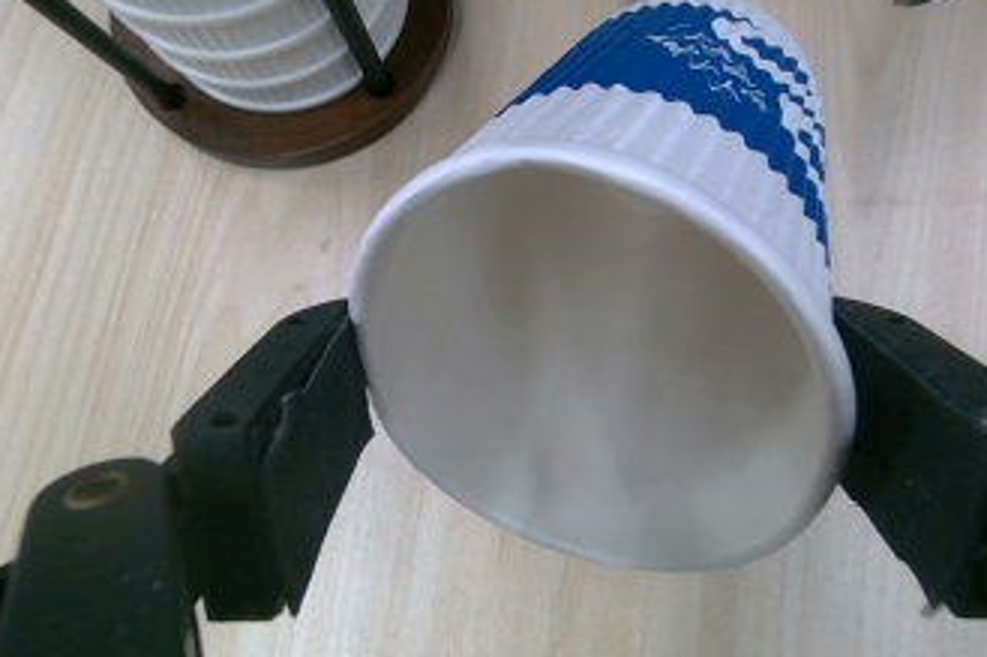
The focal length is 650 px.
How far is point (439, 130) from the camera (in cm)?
20.7
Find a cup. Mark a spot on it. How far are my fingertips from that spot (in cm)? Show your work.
Where the fingertips would meet: pixel (581, 340), depth ≈ 11.4 cm
Cup: pixel (607, 358), depth ≈ 10.2 cm
Forward = object depth - fingertip depth = 10.2 - 11.4 = -1.2 cm
Right of the fingertips ≈ 0.3 cm
Down from the fingertips ≈ 0.2 cm
Total distance = √(forward² + right² + down²) = √((-1.2)² + 0.3² + 0.2²) = 1.3 cm
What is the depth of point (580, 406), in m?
0.10
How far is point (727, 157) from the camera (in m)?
0.07
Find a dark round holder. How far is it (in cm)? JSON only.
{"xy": [301, 139], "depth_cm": 19.5}
